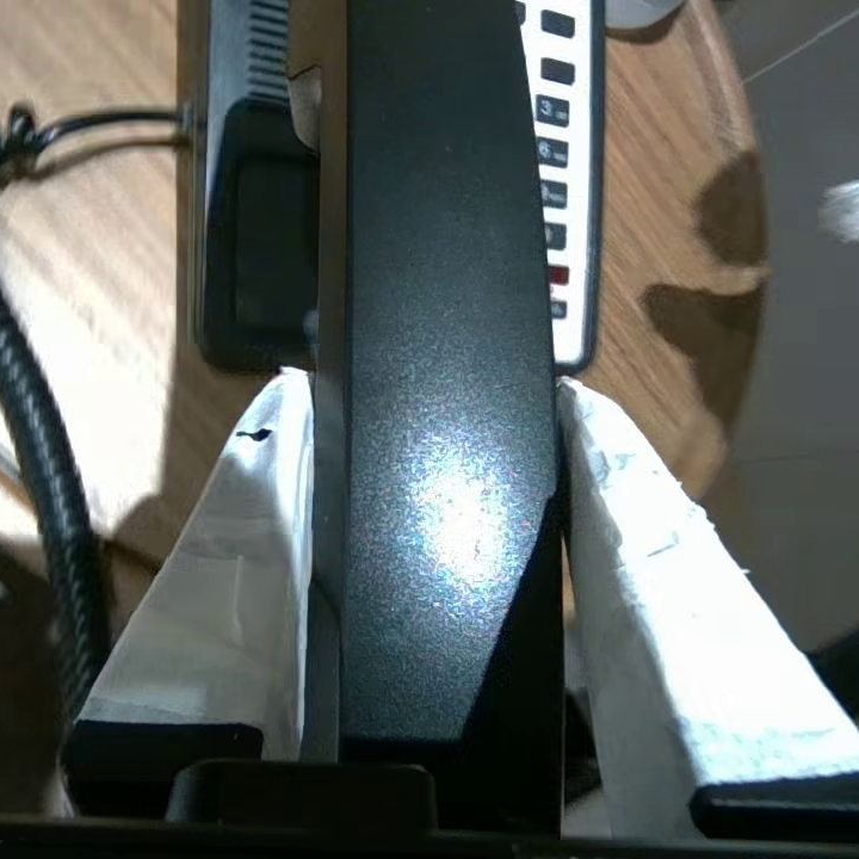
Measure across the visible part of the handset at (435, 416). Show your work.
True span ≈ 3.7 cm
Edges: (314, 419), (554, 414)
Span in the image = √((554 - 314)² + (419 - 414)²) = 240 px
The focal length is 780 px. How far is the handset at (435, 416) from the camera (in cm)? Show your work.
Depth = focal length × true span / span in the image = 780 × 3.7 / 240 = 12.0 cm
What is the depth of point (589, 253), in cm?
28.8
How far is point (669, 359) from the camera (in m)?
0.35
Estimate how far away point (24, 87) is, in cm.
25.1
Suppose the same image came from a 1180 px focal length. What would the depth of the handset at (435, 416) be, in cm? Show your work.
Depth = focal length × true span / span in the image = 1180 × 3.7 / 240 = 18.2 cm
